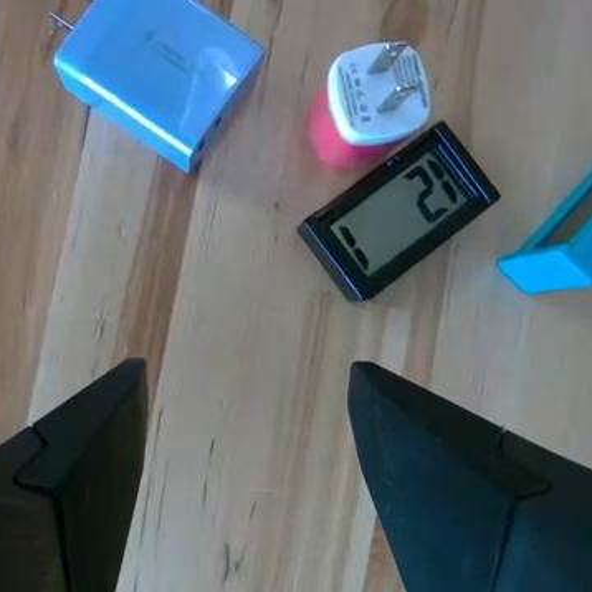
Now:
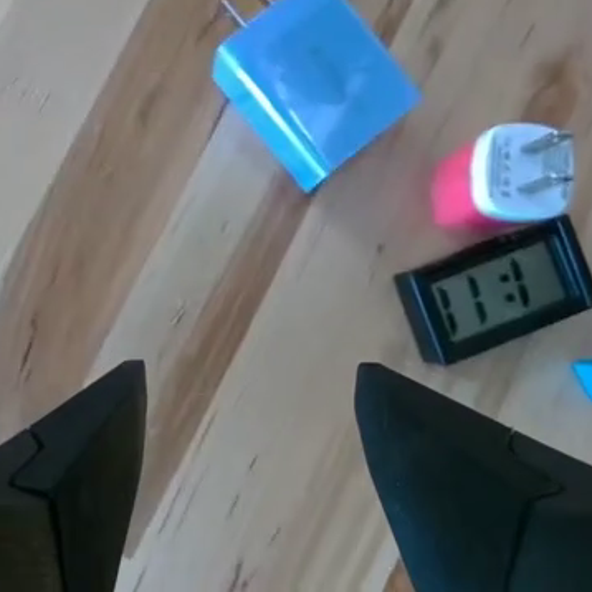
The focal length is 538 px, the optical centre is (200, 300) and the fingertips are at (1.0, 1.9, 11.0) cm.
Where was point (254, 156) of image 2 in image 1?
[129, 153]
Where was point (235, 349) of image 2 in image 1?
[163, 345]
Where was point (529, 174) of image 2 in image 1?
[383, 93]
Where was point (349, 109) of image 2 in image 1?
[197, 85]
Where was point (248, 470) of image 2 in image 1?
[209, 455]
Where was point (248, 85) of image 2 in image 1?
[96, 88]
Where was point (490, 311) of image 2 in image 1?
[396, 236]
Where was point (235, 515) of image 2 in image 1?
[209, 502]
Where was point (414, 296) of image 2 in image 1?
[317, 243]
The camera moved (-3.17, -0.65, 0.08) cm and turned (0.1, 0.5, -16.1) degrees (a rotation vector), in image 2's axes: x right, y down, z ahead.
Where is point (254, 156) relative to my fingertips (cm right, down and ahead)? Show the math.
In image 1: (129, 153)
Lens distortion: small
With the camera's turn undone = (129, 153) rotated by (-0.1, -0.5, 16.1) degrees = (168, 139)
Shift in x = 168 - 254 = -86 px
Pixels from centre = 168 - 200 = -32 px
Depth = (focal length * move right - pixels from centre * move ahead) / shift = (538 * (-3.17) - (-32) * 0.08) / (-86) = (-1705.46 - (-2.56)) / (-86) = -1702.9 / (-86) = 19.8 cm
Right of the camera = (x - centre x) * depth / focal length = (254 - 200) * 19.8 / 538 = 2.0 cm
Down from the camera = (y - centre y) * depth / focal length = (156 - 300) * 19.8 / 538 = -5.3 cm
Offset = (right, down, depth) - fingertips = (2.0, -5.3, 19.8) - (1.0, 1.9, 11.0) = (1.0, -7.2, 8.8) cm
Between the fingers? no
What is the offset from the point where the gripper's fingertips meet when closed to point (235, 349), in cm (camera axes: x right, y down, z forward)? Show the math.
In image 1: (163, 345)
Lens distortion: small
With the camera's turn undone = (163, 345) rotated by (-0.1, -0.5, 16.1) degrees = (147, 333)
Shift in x = 147 - 235 = -88 px
Pixels from centre = 147 - 200 = -53 px
Depth = (focal length * move right - pixels from centre * move ahead) / shift = (538 * (-3.17) - (-53) * 0.08) / (-88) = (-1705.46 - (-4.24)) / (-88) = -1701.22 / (-88) = 19.3 cm
Right of the camera = (x - centre x) * depth / focal length = (235 - 200) * 19.3 / 538 = 1.3 cm
Down from the camera = (y - centre y) * depth / focal length = (349 - 300) * 19.3 / 538 = 1.8 cm
Offset = (right, down, depth) - fingertips = (1.3, 1.8, 19.3) - (1.0, 1.9, 11.0) = (0.3, -0.1, 8.3) cm
Between the fingers? no
